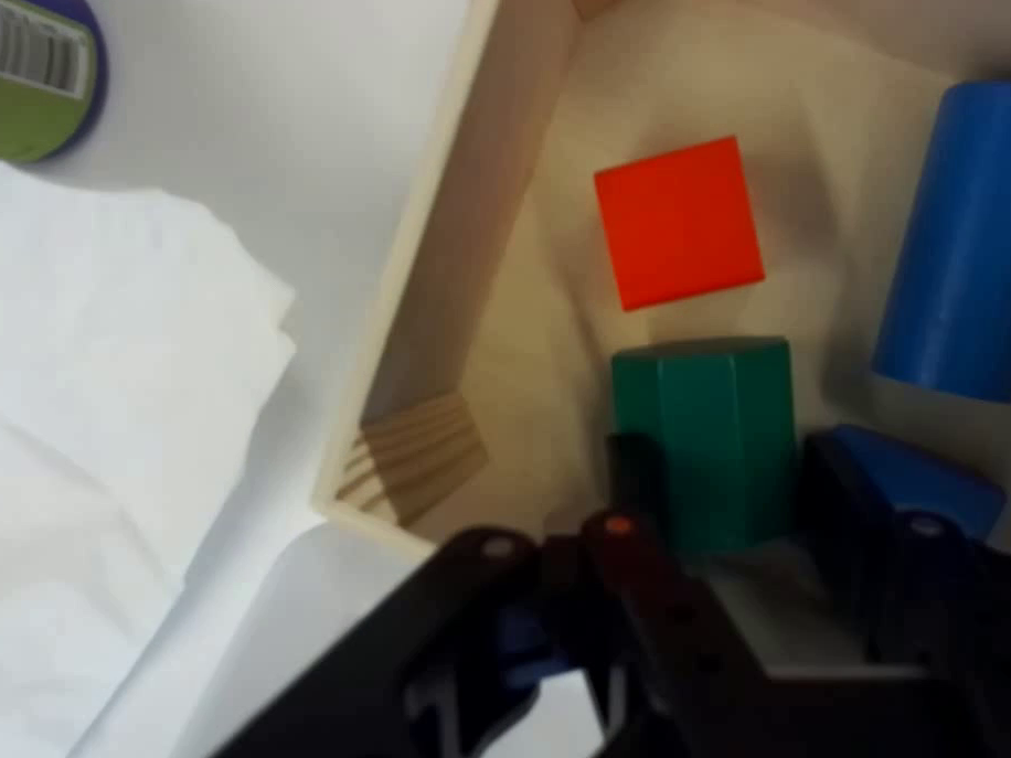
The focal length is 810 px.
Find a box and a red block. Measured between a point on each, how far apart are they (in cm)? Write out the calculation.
Box: pixel (448, 310), depth ≈ 18.5 cm
Red block: pixel (680, 225), depth ≈ 17.2 cm
Difference across the image ≈ 5.4 cm
Depth difference = 18.5 − 17.2 = 1.3 cm
Straight-line distance = √(difference across the image² + depth difference²) = √(5.4² + 1.3²) = 5.6 cm
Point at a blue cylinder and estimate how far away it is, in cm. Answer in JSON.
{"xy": [988, 236], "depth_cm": 17.5}
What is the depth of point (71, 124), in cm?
21.9
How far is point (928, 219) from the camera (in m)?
0.183
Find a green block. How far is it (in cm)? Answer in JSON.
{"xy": [711, 442], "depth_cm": 16.3}
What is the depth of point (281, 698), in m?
0.090
